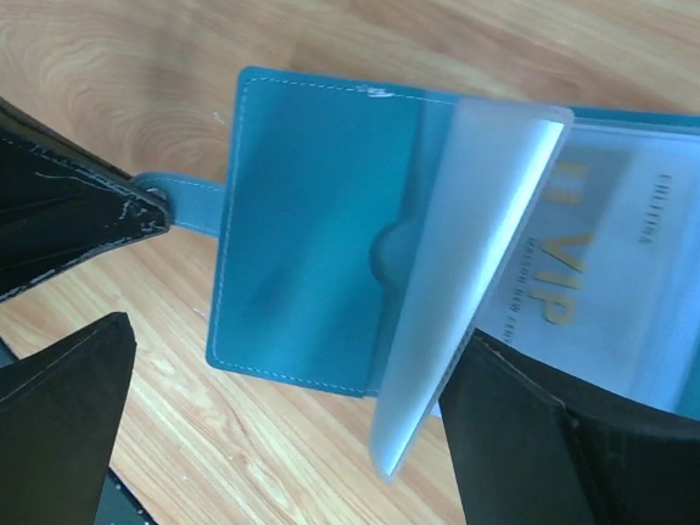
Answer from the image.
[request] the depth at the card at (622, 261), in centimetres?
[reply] 16.1
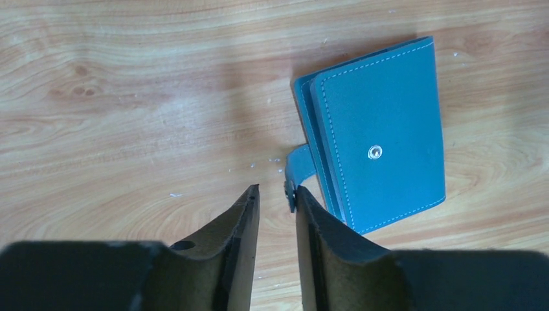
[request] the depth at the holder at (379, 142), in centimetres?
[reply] 15.9
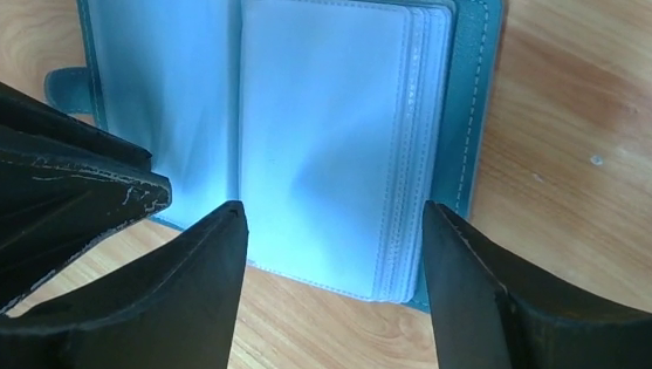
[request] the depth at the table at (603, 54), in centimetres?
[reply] 12.9
